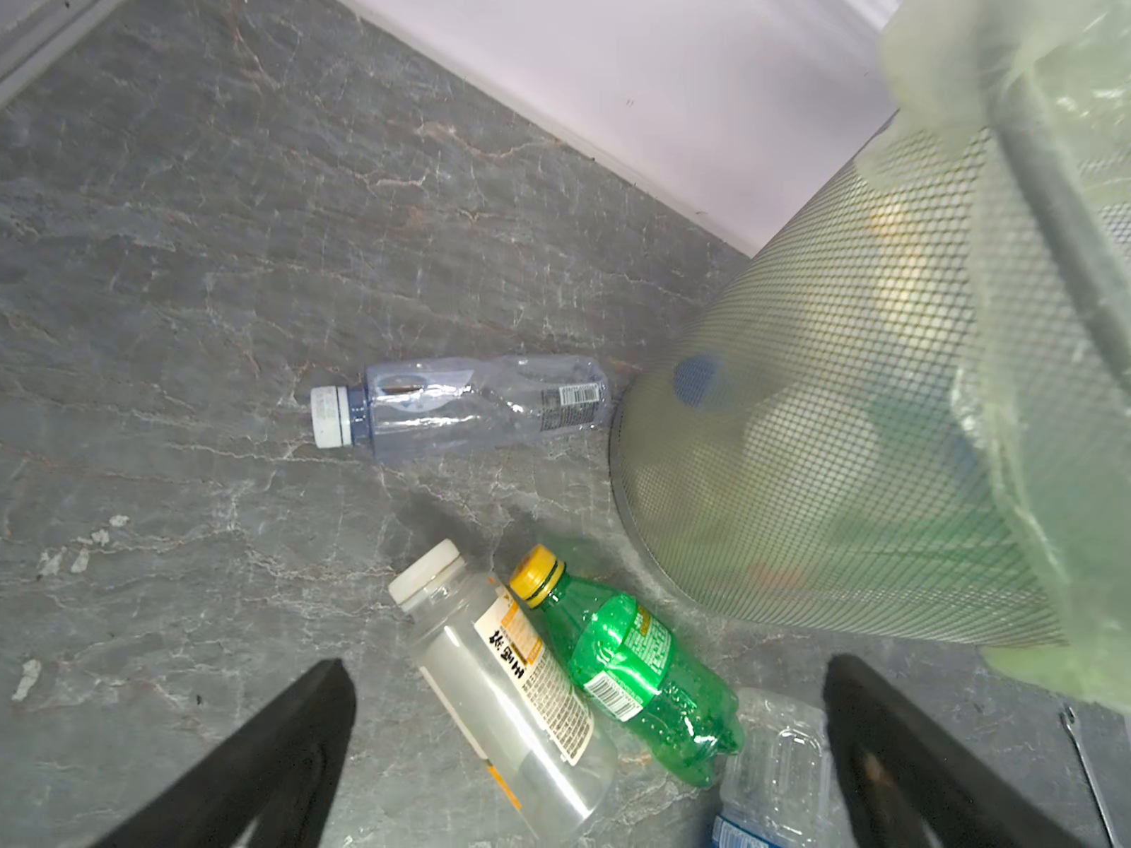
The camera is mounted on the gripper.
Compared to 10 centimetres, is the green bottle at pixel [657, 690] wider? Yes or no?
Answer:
no
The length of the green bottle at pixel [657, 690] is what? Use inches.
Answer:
6.2 inches
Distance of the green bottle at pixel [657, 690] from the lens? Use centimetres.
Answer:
26.7 centimetres
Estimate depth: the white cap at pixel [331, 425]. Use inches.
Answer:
10.3 inches
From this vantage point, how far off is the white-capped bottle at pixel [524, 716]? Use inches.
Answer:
9.4 inches
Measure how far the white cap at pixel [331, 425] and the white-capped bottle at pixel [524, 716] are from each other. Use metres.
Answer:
0.175 metres
